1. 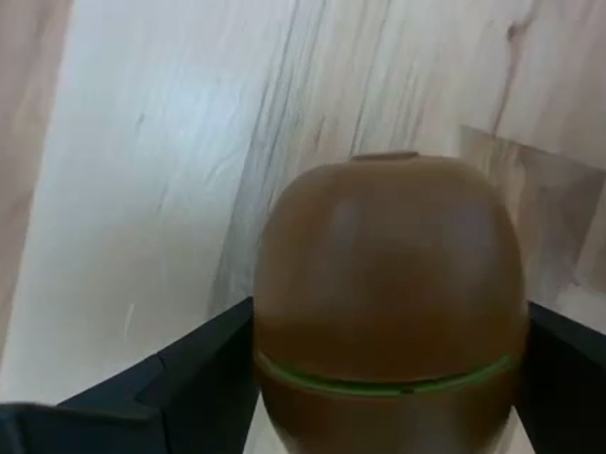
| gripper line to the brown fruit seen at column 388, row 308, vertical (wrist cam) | Up 2.0 cm. |
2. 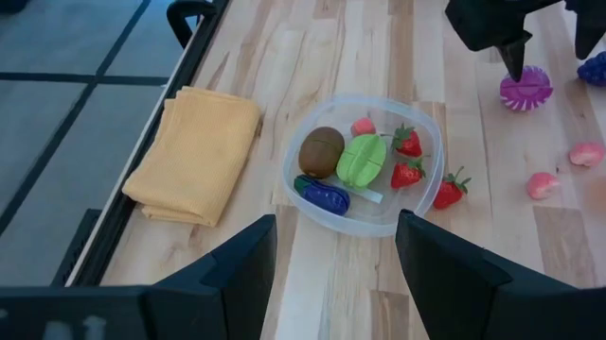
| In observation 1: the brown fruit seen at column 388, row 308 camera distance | 7.1 cm. |
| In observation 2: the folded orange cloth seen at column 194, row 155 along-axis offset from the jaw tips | 29.3 cm. |
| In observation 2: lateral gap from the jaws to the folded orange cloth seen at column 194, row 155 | Left 15.9 cm. |
